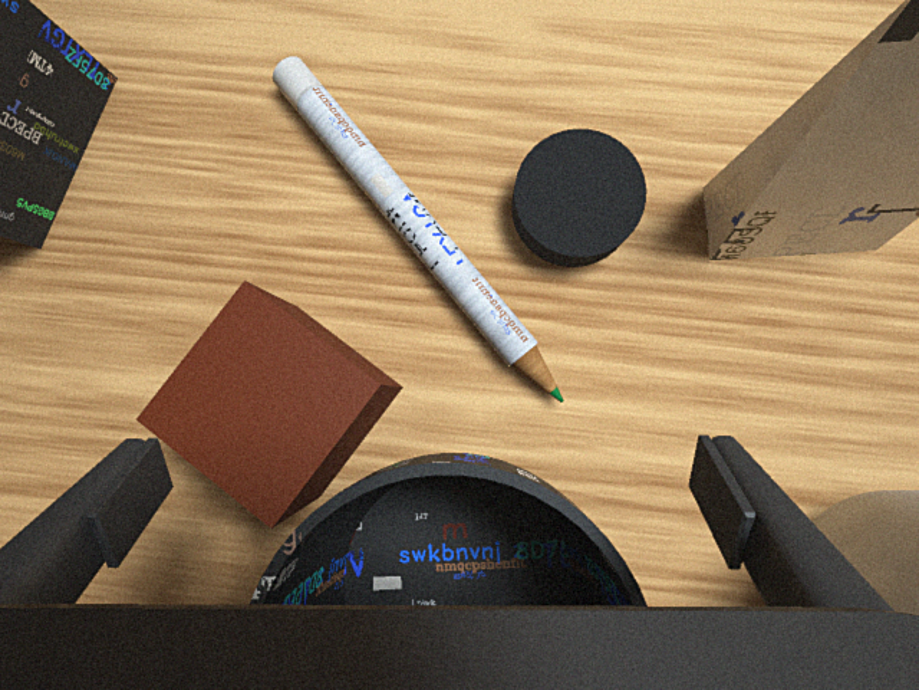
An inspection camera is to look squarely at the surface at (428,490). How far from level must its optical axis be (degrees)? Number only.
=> 90
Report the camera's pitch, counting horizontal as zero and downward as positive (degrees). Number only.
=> 85
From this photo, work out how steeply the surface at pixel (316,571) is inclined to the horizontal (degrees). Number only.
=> 83
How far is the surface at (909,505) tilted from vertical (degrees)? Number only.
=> 6
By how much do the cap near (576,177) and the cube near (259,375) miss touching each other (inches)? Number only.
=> 2.5
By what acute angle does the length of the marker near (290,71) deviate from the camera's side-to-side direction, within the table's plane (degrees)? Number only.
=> 51
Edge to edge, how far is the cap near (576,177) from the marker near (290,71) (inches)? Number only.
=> 0.7
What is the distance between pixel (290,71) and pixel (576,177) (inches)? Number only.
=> 4.0
